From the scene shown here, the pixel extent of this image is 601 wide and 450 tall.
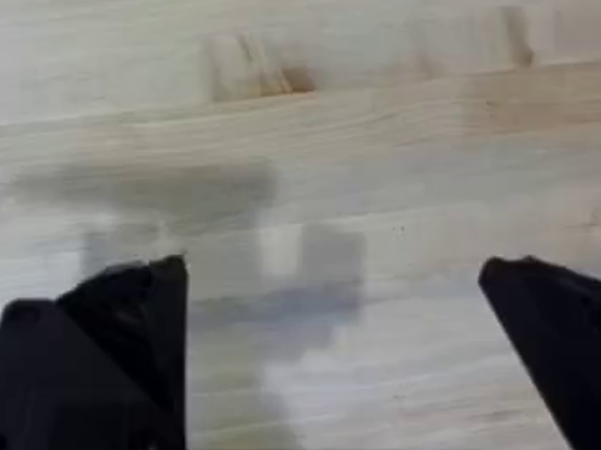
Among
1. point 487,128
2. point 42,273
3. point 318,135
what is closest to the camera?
point 42,273

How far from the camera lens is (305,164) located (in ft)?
1.557

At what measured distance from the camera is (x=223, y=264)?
461 millimetres

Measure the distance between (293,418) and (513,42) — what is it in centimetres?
31.7

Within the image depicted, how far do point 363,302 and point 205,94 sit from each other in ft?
0.614

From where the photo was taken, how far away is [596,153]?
0.528 meters

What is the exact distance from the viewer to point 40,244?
429mm

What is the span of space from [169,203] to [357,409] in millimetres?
202

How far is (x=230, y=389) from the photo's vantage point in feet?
1.520

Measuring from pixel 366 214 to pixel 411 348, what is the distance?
10.3cm

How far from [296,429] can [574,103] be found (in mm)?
314

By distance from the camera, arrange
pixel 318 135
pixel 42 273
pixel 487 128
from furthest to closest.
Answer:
pixel 487 128, pixel 318 135, pixel 42 273

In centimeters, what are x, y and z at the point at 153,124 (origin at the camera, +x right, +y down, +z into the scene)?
(-10.3, -7.1, 44.8)

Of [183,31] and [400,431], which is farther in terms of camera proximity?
[400,431]

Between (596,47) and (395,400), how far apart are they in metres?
0.299

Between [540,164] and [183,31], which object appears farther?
[540,164]

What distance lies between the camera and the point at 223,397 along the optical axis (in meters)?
0.462

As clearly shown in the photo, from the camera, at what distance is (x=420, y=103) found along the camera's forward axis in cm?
49.5

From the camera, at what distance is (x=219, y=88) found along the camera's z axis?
1.505 feet

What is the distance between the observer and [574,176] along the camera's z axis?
1.719ft

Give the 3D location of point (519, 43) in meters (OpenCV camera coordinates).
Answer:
(0.156, -0.132, 0.512)

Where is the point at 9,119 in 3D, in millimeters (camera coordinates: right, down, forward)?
(-199, -73, 423)

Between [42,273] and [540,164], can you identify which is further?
[540,164]
